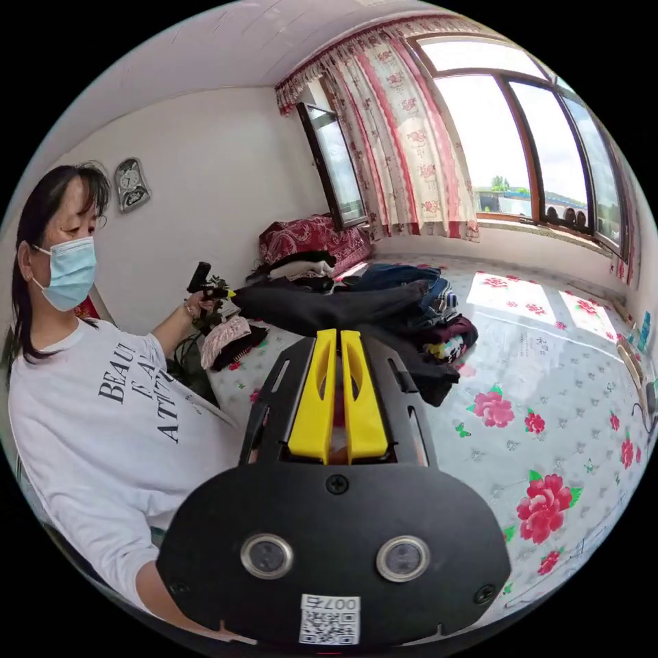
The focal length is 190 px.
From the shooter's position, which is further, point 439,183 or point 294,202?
point 294,202

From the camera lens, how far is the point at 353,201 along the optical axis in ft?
6.953

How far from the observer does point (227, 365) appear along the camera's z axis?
48.92 inches

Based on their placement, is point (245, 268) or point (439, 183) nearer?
point (439, 183)

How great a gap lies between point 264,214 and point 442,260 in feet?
7.154

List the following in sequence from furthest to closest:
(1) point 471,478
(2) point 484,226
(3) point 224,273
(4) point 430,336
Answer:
(3) point 224,273 → (2) point 484,226 → (4) point 430,336 → (1) point 471,478

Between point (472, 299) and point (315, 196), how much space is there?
2423 millimetres

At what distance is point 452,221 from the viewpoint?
1512mm

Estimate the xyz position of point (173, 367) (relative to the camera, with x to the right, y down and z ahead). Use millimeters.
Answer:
(-1588, 342, 1608)

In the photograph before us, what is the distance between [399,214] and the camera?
1.865 meters

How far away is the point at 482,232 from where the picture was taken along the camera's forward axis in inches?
54.20

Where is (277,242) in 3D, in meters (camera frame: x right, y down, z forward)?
(-0.532, -0.990, 1.925)

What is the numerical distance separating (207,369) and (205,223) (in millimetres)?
1617

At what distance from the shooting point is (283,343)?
130.5 cm

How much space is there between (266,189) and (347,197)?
3.383ft

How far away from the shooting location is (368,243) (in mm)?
2411

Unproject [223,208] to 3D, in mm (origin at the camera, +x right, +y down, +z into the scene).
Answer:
(-1185, -1436, 1733)

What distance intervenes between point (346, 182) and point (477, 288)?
6.351 ft

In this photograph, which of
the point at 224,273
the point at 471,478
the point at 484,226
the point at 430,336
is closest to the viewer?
the point at 471,478

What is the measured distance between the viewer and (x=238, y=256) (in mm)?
2037

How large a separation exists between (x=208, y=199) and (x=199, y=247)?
0.572m

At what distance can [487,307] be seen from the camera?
3.373ft

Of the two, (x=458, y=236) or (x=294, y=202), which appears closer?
(x=458, y=236)
